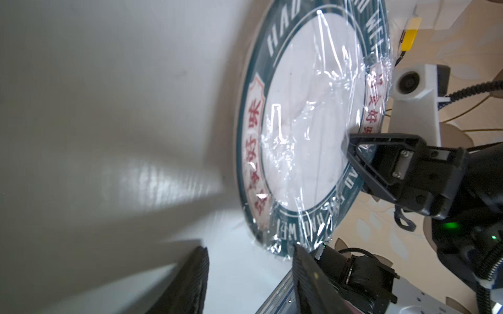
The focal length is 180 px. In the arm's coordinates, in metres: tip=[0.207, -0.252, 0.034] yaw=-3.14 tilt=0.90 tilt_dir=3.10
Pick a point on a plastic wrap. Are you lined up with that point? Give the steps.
Plastic wrap: at (305, 130)
Where the gripper would land, going straight down: (224, 234)
Gap right in the picture ≈ 0.063 m
Gap up in the picture ≈ 0.048 m
Picture right, in the arm's axes = (cos(yaw), sin(yaw)) = (cos(-3.14), sin(-3.14)) = (-1.000, -0.002)
Picture up, in the arm's axes = (-sin(yaw), cos(yaw)) = (0.002, -1.000)
Move = gap right × picture right + gap up × picture up = 0.063 × (-1.000, -0.002) + 0.048 × (0.002, -1.000) = (-0.063, -0.048) m
Target = tip + move = (0.207, -0.252) + (-0.063, -0.048) = (0.144, -0.300) m
Distance to move = √((-0.063)² + (-0.048)²) = 0.079 m
Lined up (within 0.02 m)? 0.079 ≥ 0.02, so no
